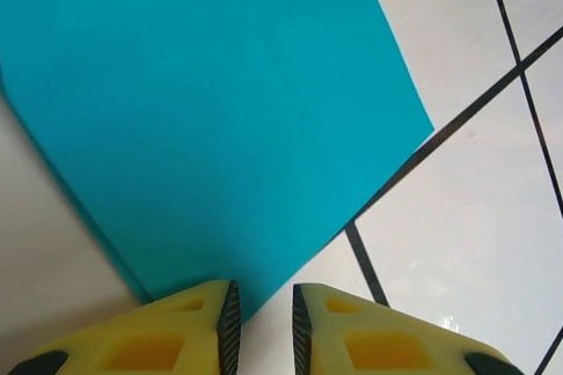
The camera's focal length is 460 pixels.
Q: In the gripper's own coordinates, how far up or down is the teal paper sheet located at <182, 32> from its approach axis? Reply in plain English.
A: It's 5.0cm up.
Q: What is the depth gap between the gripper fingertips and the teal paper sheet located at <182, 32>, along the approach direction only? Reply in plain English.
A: 2.4cm along the approach axis.
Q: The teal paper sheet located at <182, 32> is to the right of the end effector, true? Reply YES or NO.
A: NO
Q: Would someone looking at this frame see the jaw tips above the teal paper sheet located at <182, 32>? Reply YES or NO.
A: NO.
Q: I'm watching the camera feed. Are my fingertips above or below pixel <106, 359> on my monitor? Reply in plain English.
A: The fingertips appear above pixel <106, 359> in the camera image.
